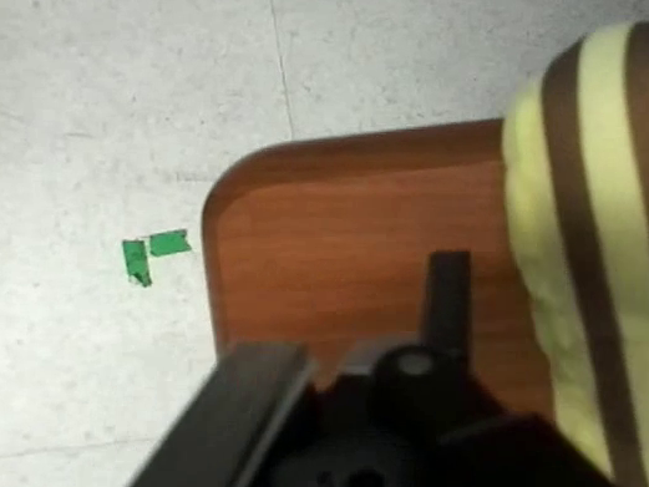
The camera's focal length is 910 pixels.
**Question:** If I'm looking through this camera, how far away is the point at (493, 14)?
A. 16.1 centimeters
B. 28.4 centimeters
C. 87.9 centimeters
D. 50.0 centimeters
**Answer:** C.

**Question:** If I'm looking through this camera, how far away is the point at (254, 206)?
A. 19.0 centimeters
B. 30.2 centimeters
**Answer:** A.

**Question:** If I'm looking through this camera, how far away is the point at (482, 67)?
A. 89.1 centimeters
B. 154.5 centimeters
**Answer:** A.

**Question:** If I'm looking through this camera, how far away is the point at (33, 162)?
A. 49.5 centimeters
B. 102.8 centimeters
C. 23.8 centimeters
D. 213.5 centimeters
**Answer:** B.

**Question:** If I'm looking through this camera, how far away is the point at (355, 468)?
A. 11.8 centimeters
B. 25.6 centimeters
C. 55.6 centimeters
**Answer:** A.

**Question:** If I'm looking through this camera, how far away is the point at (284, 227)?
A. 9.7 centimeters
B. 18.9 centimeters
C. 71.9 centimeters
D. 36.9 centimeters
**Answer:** B.

